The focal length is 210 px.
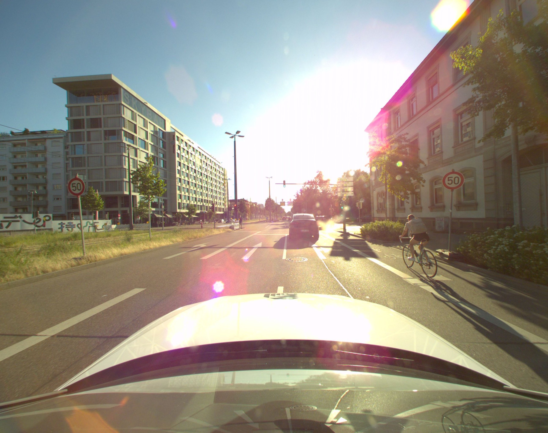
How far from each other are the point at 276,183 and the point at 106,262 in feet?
66.5

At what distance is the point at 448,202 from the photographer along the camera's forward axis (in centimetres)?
1356

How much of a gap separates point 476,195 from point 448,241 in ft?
13.3

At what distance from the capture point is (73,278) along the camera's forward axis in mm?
5290

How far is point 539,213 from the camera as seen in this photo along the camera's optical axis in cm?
895

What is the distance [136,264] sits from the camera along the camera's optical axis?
22.2 feet

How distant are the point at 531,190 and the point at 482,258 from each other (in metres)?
7.50

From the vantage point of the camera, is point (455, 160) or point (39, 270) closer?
point (39, 270)

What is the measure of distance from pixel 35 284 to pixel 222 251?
5.56 metres

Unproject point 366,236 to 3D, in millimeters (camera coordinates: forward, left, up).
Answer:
(13598, -5895, -1355)

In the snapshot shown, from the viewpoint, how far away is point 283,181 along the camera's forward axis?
25.1 m

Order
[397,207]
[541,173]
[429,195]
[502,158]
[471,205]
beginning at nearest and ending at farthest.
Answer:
[541,173]
[502,158]
[471,205]
[429,195]
[397,207]

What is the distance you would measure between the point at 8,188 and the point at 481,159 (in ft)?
318

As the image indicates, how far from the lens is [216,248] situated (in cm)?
1005

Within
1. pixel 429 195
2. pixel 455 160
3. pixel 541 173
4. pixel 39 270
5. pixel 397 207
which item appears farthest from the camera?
pixel 397 207

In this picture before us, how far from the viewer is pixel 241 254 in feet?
27.6

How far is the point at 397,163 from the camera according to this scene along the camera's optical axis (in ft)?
45.4

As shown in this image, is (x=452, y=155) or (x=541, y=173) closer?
(x=541, y=173)

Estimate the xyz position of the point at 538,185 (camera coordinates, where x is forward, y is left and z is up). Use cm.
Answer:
(899, -1144, 130)

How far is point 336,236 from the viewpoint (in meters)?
15.5

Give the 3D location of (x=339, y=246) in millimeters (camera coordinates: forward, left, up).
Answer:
(10230, -3050, -1527)

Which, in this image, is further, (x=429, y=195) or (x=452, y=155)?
(x=429, y=195)

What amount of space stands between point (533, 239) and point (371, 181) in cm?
2147
